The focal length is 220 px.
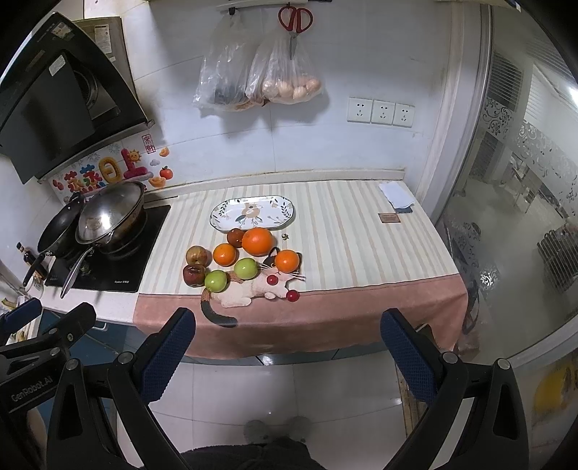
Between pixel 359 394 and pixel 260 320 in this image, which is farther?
pixel 359 394

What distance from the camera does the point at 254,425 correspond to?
0.86 m

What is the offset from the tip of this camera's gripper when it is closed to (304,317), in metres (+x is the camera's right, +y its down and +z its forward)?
(0.040, 0.132, 0.376)

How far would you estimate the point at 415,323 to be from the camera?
1.925 feet

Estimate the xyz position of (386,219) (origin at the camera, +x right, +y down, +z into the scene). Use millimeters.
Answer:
(338, -88, 702)

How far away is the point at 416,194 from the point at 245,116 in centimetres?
73.3

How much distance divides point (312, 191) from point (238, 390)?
1.07m

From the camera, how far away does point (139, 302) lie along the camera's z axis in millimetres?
538

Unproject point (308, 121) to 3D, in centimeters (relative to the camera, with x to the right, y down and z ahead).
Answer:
(7.4, -42.1, 67.5)

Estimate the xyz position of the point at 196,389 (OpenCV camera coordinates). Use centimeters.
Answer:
(-51.6, 82.4, 100.6)

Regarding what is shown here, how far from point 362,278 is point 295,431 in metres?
0.89

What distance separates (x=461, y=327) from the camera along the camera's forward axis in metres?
0.57

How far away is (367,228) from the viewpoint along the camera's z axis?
0.68m

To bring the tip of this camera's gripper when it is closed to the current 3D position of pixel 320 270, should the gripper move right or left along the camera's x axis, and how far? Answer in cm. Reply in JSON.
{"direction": "right", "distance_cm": 8.8}

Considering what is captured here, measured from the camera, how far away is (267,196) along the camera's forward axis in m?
0.76

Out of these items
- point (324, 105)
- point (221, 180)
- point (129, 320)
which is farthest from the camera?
point (221, 180)

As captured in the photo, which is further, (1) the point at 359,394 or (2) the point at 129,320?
(1) the point at 359,394

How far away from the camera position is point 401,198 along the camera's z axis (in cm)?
74.2

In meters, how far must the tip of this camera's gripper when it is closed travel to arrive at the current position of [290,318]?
0.40

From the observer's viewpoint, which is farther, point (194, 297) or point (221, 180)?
point (221, 180)

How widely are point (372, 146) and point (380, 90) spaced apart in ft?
0.76

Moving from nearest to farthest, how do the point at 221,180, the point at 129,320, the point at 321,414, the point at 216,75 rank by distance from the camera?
the point at 216,75
the point at 129,320
the point at 221,180
the point at 321,414

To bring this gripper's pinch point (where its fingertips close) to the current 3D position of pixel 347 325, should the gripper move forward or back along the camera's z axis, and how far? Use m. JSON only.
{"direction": "forward", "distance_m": 0.392}

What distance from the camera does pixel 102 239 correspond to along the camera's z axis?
1.689ft

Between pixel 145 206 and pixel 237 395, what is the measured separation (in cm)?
105.8

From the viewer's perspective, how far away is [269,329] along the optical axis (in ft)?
1.65

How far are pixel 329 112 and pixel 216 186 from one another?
516 mm
